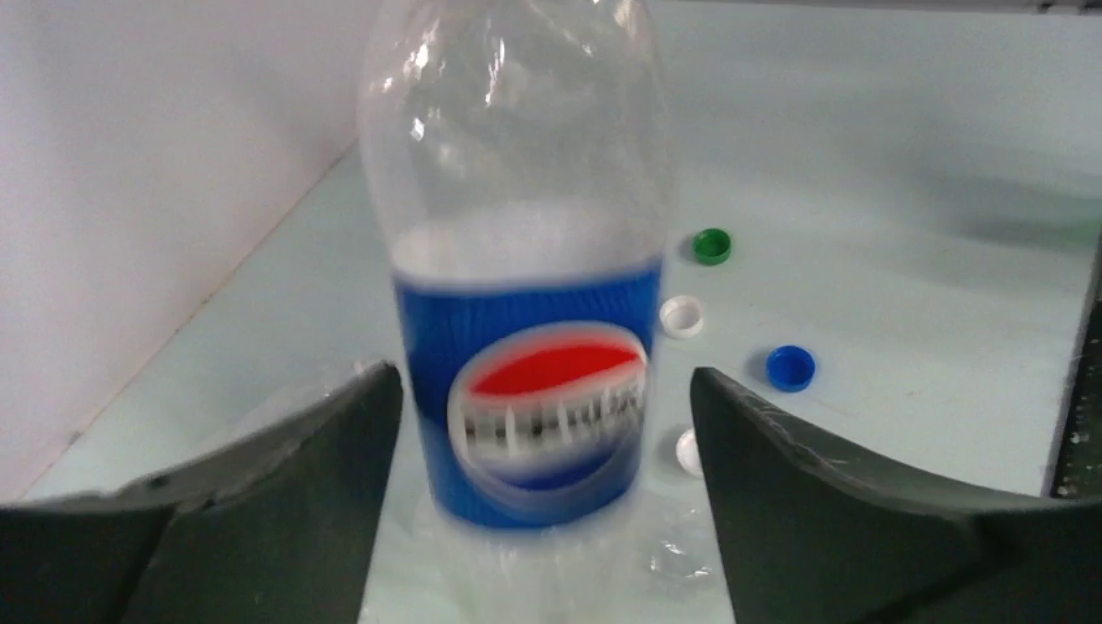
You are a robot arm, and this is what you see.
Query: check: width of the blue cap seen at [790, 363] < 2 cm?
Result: No
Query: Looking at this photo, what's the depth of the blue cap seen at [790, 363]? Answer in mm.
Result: ~375 mm
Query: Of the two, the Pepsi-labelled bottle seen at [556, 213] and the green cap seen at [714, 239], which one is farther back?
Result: The green cap
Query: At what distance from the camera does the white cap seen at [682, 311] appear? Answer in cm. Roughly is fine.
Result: ~42 cm
